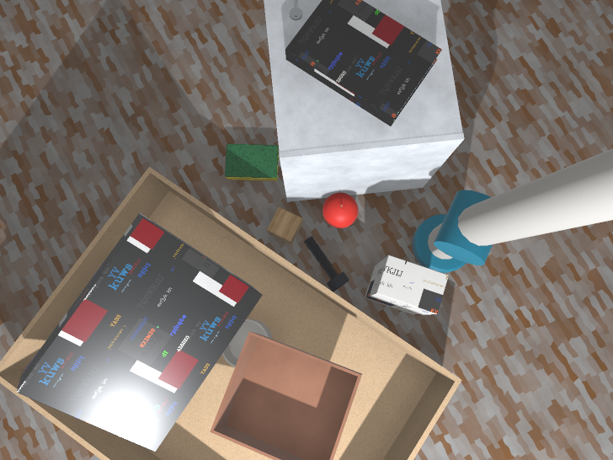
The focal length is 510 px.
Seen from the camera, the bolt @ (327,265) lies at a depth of 902 mm.
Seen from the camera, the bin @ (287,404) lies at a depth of 793 mm.
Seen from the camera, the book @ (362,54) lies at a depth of 688 mm.
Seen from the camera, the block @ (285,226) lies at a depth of 893 mm.
